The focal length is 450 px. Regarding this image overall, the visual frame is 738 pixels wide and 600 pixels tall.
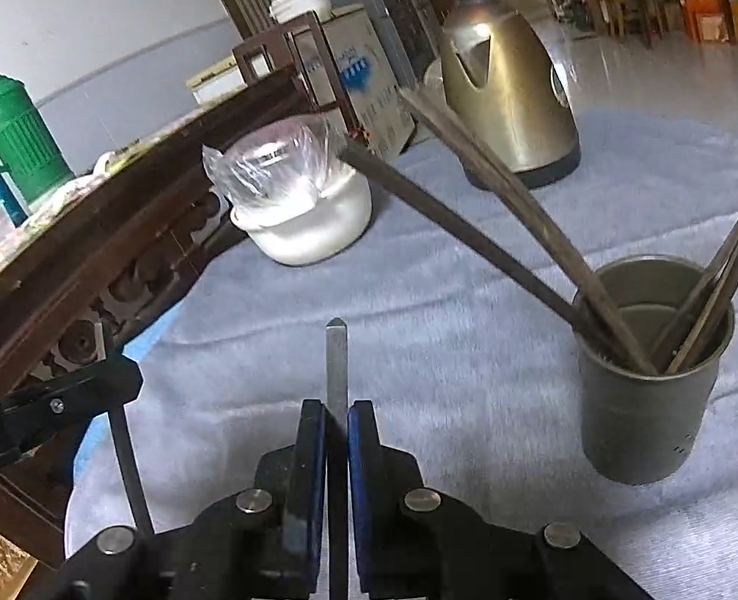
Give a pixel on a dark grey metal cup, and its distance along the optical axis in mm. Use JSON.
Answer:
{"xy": [648, 407], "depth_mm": 163}

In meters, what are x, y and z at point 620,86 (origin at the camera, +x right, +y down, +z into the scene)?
(1.541, -1.260, 2.195)

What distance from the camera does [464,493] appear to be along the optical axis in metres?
0.247

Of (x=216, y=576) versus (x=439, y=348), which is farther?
(x=439, y=348)

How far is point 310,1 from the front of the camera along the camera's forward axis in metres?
1.917

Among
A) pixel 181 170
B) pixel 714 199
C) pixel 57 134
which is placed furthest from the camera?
pixel 57 134

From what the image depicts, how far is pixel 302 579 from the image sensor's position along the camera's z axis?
2.53 inches

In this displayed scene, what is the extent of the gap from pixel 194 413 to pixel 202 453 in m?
0.055

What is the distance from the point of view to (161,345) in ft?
1.661

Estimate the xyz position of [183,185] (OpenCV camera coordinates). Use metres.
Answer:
(-0.286, -0.179, 0.645)

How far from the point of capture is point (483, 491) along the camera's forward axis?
24.4 cm

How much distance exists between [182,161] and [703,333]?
690 millimetres

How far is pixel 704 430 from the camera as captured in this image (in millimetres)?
206

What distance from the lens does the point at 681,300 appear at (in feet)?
0.629

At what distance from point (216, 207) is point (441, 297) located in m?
0.467

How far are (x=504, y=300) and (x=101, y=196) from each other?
1.667 ft

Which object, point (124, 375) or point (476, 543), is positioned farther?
point (124, 375)

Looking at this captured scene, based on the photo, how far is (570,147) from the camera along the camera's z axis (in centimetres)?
46.7
